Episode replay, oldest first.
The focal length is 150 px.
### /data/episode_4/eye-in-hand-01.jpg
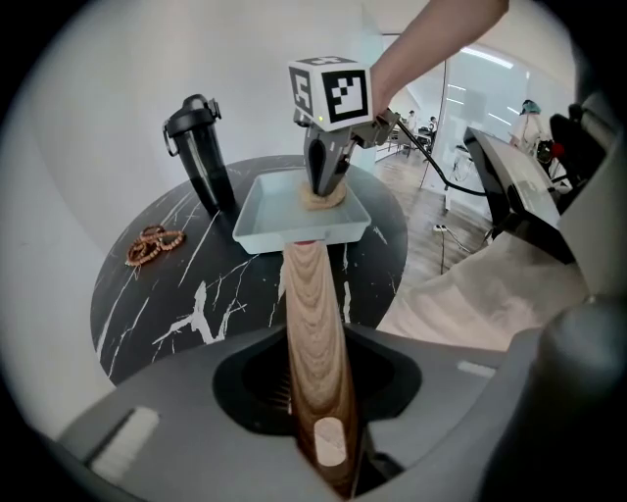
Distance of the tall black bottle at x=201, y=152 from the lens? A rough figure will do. 19 centimetres
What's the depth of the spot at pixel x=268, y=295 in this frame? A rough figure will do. 14 centimetres
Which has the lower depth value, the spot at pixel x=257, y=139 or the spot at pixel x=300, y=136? the spot at pixel x=257, y=139
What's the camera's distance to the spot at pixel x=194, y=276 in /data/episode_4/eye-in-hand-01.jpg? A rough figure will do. 16 centimetres
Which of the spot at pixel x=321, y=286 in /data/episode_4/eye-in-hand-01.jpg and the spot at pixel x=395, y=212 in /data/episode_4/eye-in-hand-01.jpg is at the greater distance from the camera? the spot at pixel x=395, y=212 in /data/episode_4/eye-in-hand-01.jpg
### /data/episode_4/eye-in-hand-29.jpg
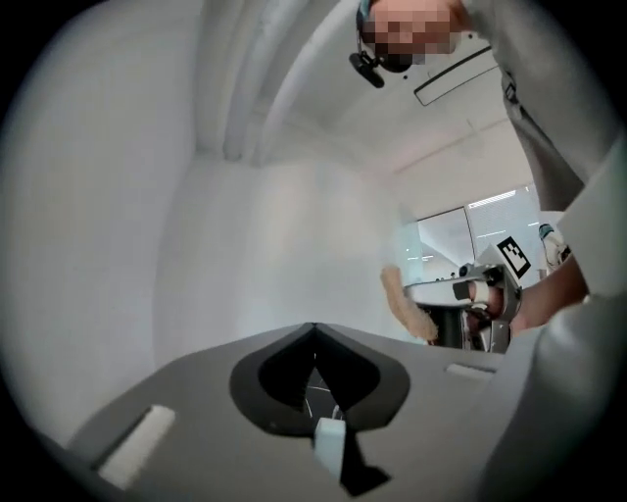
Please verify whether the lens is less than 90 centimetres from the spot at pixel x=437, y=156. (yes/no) no
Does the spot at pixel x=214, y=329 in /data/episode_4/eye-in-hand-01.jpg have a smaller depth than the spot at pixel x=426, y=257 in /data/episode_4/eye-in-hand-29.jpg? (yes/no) yes
